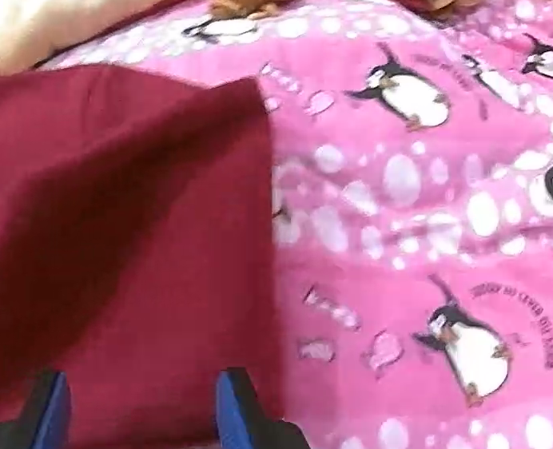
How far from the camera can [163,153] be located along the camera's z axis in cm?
20.2

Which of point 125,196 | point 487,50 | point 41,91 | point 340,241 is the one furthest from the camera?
point 487,50

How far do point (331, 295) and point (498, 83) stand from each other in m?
0.21

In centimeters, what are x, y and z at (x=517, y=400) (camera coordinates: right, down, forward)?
(10.6, 6.9, 18.1)

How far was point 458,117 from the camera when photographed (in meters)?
0.24

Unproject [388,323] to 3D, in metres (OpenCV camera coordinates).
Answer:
(0.047, 0.039, 0.196)

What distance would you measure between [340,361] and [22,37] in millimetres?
290

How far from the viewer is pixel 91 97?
0.24m

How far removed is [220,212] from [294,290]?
0.139ft

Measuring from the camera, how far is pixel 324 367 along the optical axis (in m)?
0.18

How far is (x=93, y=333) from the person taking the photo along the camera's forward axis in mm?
176

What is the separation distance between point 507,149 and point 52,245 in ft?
0.72

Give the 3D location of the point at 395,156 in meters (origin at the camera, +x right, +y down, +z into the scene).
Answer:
(0.059, -0.033, 0.235)

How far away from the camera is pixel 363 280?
0.689 ft

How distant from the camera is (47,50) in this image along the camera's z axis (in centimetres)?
30.4

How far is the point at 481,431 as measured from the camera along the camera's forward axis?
0.18 meters

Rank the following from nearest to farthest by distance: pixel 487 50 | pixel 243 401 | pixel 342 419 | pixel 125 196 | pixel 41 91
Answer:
pixel 243 401, pixel 342 419, pixel 125 196, pixel 41 91, pixel 487 50

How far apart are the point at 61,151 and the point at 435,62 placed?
207 millimetres

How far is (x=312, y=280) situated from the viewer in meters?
0.20

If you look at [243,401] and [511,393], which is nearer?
[243,401]

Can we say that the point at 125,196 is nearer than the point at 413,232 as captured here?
Yes

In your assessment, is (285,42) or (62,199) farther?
(285,42)

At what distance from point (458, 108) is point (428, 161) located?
3.6 centimetres
